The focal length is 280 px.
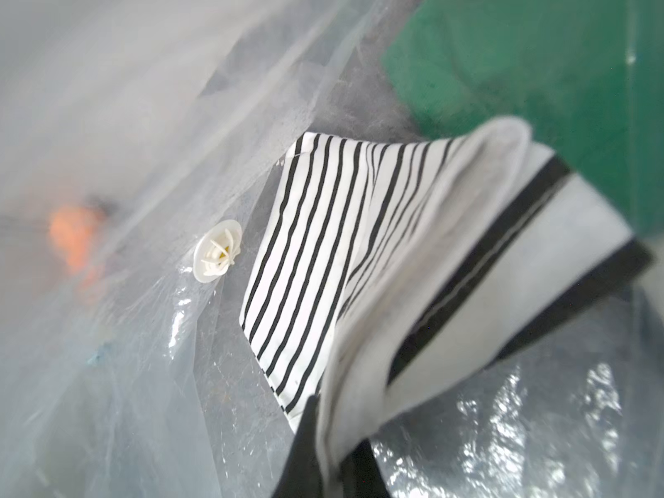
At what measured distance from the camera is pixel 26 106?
0.453 m

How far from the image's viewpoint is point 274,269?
0.259 meters

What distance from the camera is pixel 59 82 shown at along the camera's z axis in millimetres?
431

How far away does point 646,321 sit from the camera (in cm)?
11.9

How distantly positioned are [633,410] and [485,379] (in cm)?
5.9

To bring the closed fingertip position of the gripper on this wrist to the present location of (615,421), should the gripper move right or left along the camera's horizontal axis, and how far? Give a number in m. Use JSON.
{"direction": "right", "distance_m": 0.125}

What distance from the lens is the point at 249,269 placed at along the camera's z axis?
28.7 centimetres

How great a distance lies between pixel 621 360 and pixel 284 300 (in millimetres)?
212

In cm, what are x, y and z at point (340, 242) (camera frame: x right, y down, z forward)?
(0.7, -0.5, 21.9)

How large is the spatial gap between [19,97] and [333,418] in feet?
2.132

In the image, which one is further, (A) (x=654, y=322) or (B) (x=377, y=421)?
(A) (x=654, y=322)

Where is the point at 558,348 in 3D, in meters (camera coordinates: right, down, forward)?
(0.115, 0.047, 0.137)

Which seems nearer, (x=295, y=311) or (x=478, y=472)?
(x=478, y=472)

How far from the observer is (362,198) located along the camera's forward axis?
0.685 feet

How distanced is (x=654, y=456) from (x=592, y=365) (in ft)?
0.118

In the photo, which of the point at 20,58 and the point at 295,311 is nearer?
the point at 295,311

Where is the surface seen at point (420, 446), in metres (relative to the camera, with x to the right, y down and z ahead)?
(0.056, 0.117, 0.175)

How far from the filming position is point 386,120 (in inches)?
8.33

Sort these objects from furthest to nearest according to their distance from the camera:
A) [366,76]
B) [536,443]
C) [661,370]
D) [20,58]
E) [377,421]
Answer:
[20,58], [366,76], [536,443], [661,370], [377,421]

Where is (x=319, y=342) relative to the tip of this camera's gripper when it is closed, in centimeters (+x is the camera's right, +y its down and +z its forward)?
(-1.3, 1.5, 11.8)

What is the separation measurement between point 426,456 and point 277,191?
230mm

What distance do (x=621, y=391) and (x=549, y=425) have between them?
35 millimetres

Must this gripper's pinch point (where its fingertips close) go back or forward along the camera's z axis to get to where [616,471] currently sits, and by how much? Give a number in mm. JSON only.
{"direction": "forward", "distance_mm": 26}

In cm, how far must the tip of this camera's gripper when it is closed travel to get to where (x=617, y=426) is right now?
13.1

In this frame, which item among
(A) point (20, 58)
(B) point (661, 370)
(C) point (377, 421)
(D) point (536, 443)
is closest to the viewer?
(C) point (377, 421)

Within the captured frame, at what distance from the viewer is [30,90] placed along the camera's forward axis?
43.1 centimetres

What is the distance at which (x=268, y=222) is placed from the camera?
27.6 cm
